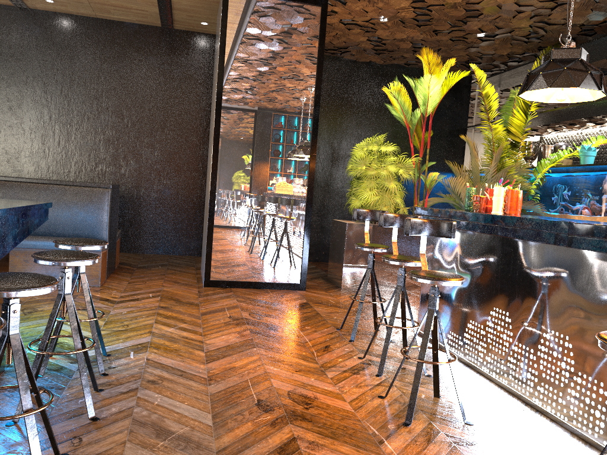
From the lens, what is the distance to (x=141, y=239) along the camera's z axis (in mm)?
8747

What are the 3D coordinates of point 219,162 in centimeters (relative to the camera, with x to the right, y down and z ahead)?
(-100, -77, 623)

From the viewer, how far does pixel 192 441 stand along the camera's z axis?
2.49 metres

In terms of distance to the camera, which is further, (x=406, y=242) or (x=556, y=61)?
(x=406, y=242)

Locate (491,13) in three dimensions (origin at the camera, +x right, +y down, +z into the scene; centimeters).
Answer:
(234, -267, 654)

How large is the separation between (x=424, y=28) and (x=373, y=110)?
2.24m

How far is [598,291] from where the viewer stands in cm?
279

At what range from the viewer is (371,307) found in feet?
19.3

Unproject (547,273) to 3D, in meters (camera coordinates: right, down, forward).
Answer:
(1.48, 0.28, 3.19)

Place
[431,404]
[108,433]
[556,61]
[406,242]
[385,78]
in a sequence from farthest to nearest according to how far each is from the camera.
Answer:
[385,78], [406,242], [556,61], [431,404], [108,433]

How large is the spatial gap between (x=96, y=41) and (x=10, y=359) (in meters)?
7.56

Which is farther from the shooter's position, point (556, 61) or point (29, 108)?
point (29, 108)

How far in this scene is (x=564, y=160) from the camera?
7.58 m

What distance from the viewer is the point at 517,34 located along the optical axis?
7.28 m

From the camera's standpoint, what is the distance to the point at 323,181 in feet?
30.7

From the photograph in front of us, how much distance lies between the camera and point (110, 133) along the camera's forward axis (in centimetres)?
851

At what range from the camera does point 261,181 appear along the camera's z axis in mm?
6358

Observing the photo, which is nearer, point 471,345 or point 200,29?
point 471,345

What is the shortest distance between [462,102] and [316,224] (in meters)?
3.58

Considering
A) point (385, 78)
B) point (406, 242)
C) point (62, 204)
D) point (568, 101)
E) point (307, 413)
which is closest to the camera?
point (307, 413)

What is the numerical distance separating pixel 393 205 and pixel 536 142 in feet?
10.2

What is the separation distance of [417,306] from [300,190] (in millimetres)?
1966

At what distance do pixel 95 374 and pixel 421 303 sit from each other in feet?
9.35
